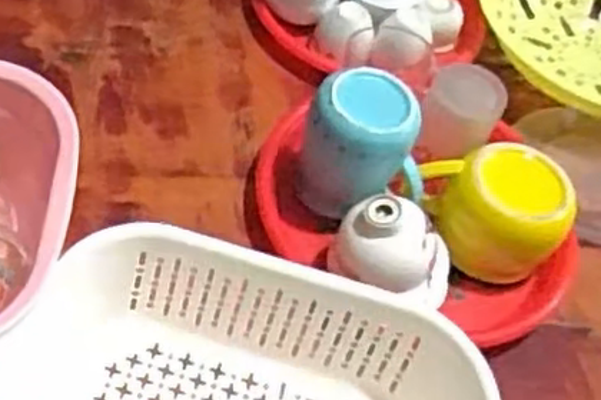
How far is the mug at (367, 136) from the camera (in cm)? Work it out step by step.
Opposite edges: (338, 71), (338, 222)
Real size ≈ 11.9 cm
Size in the image = 222 − 71 = 151 px
Focal length ≈ 900 px
Depth = focal length × real size ÷ size in the image = 900 × 11.9 ÷ 151 = 70.9 cm
